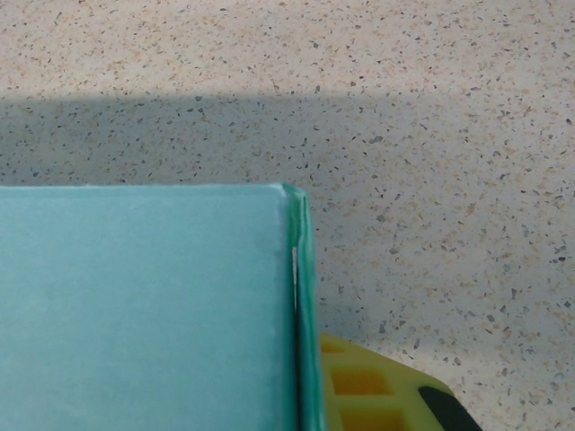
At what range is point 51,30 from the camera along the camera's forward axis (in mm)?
248

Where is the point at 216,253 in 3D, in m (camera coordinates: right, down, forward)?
(-0.013, 0.006, 0.061)

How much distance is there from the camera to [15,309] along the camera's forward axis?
0.06m

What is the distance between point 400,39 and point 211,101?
0.12m

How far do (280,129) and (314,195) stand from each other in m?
0.04

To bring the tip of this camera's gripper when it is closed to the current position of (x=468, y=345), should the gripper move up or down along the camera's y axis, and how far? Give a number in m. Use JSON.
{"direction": "down", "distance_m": 0.021}

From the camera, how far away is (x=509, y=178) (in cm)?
17.3

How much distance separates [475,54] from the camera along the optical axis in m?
0.20

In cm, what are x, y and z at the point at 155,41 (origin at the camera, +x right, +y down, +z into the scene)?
(-8.8, -11.8, 23.2)

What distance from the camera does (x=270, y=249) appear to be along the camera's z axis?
0.06 metres

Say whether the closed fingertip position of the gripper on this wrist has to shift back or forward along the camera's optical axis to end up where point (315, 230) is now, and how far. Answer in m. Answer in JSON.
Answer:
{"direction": "forward", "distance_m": 0.086}

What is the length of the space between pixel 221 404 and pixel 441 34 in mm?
225

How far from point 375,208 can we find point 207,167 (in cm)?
9.5

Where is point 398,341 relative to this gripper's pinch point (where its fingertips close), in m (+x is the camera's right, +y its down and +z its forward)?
(0.048, 0.021, 0.065)

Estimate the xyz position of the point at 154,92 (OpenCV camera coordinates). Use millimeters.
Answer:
(-84, -80, 219)

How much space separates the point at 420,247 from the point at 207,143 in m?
0.13

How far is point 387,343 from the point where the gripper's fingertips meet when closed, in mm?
81

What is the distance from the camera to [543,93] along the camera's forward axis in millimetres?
184

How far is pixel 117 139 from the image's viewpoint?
0.21m

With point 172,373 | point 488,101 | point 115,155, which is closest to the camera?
point 172,373

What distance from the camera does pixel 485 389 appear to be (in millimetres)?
148

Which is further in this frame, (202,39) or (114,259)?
(202,39)

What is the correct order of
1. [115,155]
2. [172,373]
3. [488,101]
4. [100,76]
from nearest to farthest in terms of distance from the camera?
[172,373], [488,101], [115,155], [100,76]

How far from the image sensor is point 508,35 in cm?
19.7

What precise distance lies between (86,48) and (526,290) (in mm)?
299

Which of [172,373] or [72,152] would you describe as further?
[72,152]

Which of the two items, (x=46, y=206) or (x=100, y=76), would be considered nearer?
(x=46, y=206)
